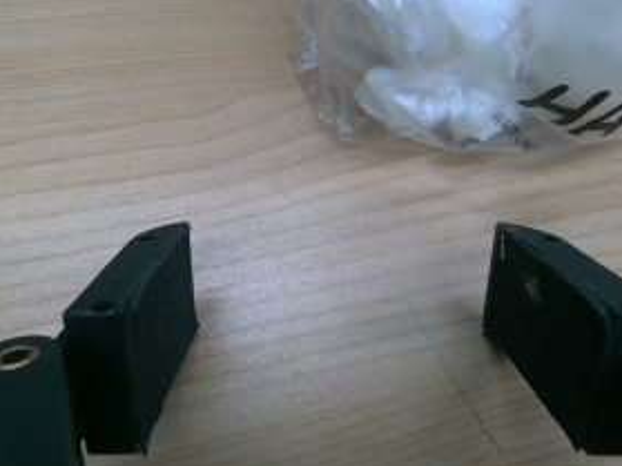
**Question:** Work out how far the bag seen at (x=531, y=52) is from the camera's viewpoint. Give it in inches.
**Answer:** 3.8 inches from the camera.

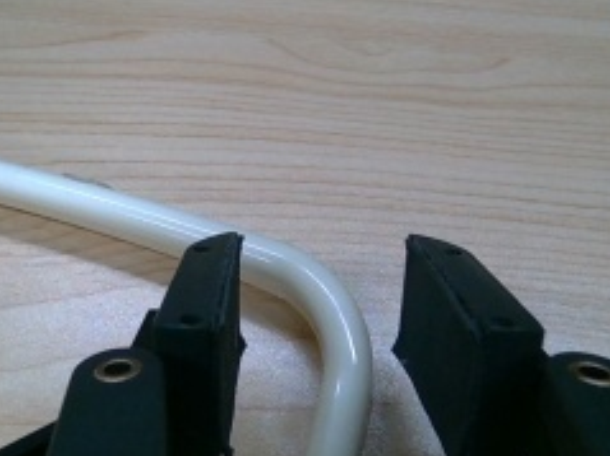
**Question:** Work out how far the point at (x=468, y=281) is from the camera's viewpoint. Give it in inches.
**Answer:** 3.3 inches from the camera.

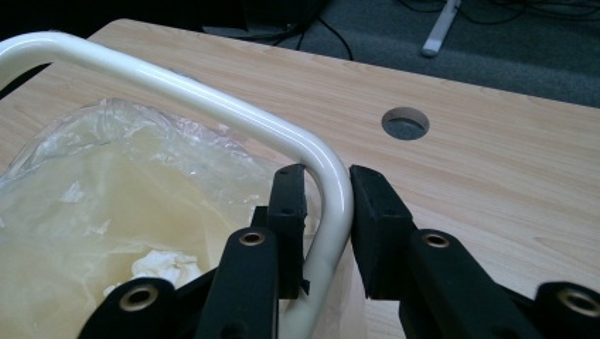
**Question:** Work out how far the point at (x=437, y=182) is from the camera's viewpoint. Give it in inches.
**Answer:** 11.3 inches from the camera.

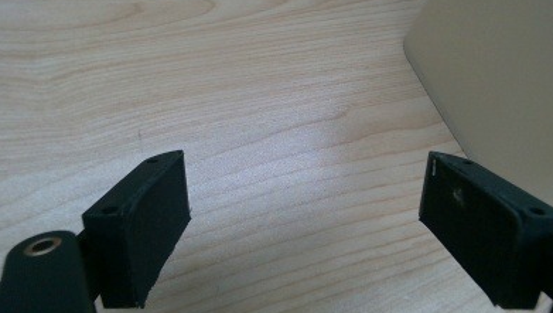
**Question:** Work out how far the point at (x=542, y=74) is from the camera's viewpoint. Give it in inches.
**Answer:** 4.9 inches from the camera.

